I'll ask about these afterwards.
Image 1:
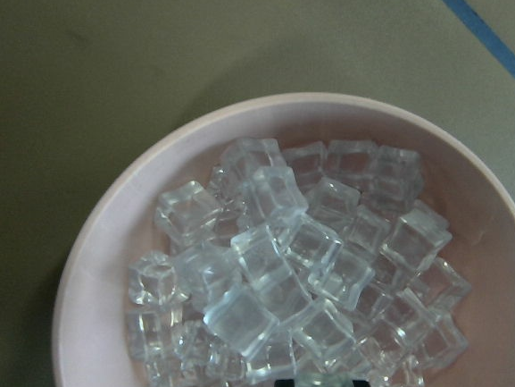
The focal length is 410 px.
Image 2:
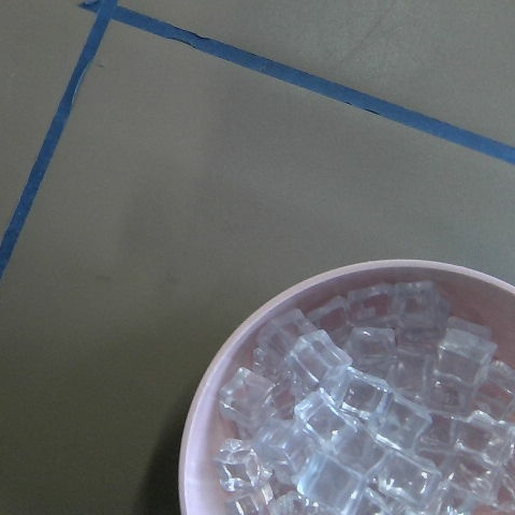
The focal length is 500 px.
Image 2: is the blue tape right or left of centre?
right
